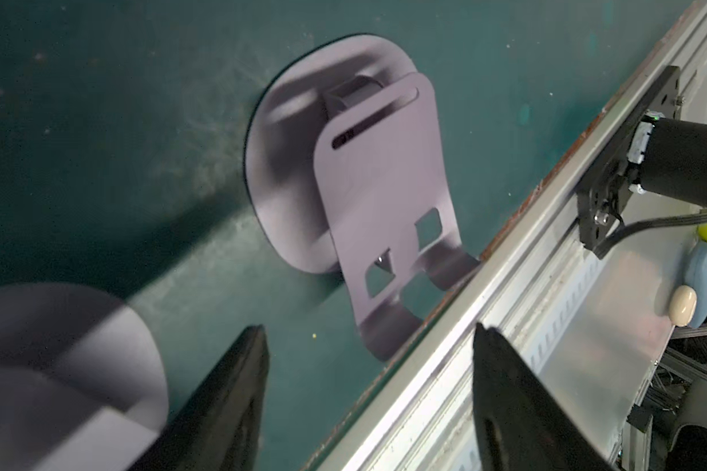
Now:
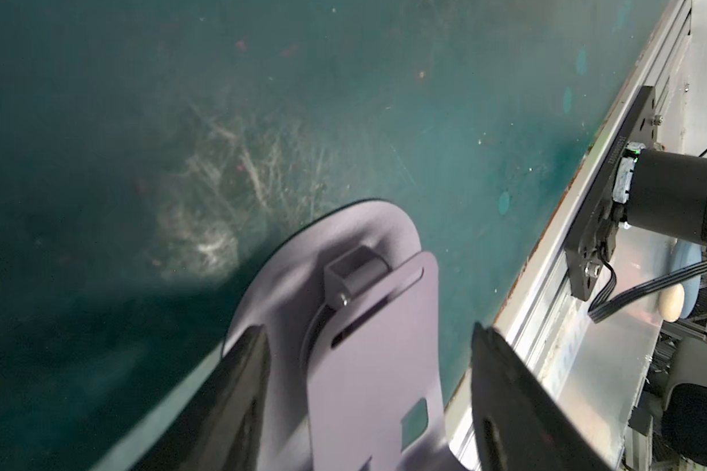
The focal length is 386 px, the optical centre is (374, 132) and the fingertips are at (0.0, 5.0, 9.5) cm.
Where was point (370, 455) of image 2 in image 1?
[387, 247]
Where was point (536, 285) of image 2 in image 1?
[545, 217]
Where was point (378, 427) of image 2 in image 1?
[393, 225]
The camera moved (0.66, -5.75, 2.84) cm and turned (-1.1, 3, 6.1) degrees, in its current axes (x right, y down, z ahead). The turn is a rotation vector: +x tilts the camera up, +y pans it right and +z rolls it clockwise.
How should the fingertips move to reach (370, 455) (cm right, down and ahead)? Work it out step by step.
Match in image 1: (387, 247)
Lens distortion: small
With the camera's turn undone = (387, 247) rotated by (1.1, -3, -6.1) degrees = (378, 238)
Parallax in y = 238 - 455 = -217 px
Pixels from centre = 238 - 132 = 106 px
Depth = (focal length × move down - pixels from centre × move ahead) / parallax = (386 × (-5.75) - 106 × 2.84) / (-217) = (-2219.5 - 301.04) / (-217) = -2520.54 / (-217) = 11.6 cm
Right of the camera ≈ -0.1 cm
Down from the camera ≈ 9.1 cm
Offset = (right, down, depth) - fingertips = (-0.1, 9.1, 11.6) - (0.0, 5.0, 9.5) = (-0.1, 4.1, 2.1) cm
Would closing now pinch that exact spot? no
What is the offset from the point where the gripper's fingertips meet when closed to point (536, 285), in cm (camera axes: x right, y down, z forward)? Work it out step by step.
Match in image 1: (545, 217)
Lens distortion: small
With the camera's turn undone = (545, 217) rotated by (1.1, -3, -6.1) degrees = (528, 190)
Parallax in y = 190 - 285 = -95 px
Pixels from centre = 190 - 132 = 58 px
Depth = (focal length × move down - pixels from centre × move ahead) / parallax = (386 × (-5.75) - 58 × 2.84) / (-95) = (-2219.5 - 164.72) / (-95) = -2384.22 / (-95) = 25.1 cm
Right of the camera ≈ 10.5 cm
Down from the camera ≈ 9.3 cm
Offset = (right, down, depth) - fingertips = (10.5, 9.3, 25.1) - (0.0, 5.0, 9.5) = (10.5, 4.3, 15.6) cm
Would closing now pinch that exact spot? no
